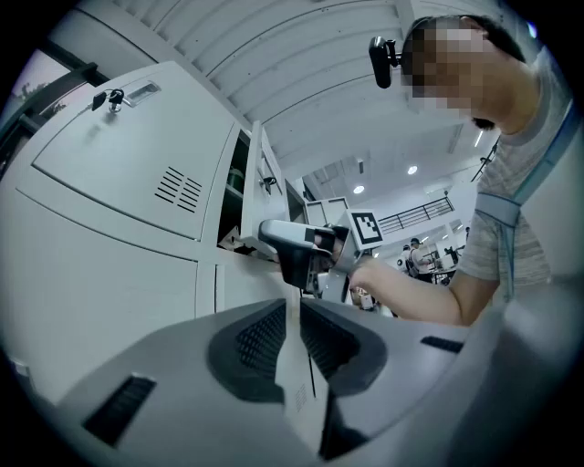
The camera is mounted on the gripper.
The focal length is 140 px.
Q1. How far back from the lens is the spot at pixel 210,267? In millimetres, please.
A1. Roughly 192 mm

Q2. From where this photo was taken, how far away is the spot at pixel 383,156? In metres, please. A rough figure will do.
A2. Roughly 3.89 m

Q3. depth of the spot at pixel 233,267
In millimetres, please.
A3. Roughly 232 mm

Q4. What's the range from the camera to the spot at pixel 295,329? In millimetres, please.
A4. Roughly 328 mm

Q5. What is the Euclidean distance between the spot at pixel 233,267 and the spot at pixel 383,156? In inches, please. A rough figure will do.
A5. Roughly 220 in

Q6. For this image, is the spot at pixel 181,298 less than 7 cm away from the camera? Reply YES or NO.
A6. NO

